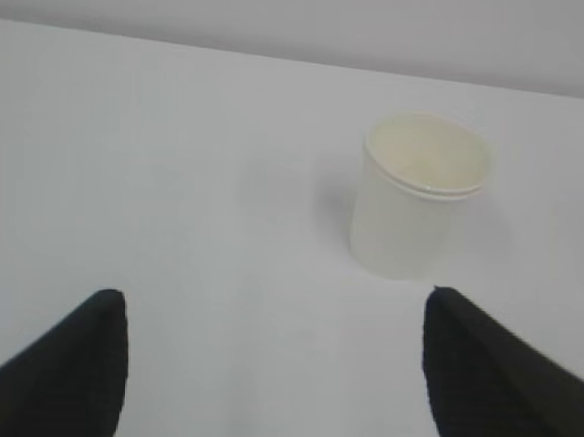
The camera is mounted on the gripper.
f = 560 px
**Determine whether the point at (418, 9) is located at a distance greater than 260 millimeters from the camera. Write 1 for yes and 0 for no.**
1

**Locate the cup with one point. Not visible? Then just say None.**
(416, 194)

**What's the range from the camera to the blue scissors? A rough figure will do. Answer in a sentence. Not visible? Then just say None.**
None

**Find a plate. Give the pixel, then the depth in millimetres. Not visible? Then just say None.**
None

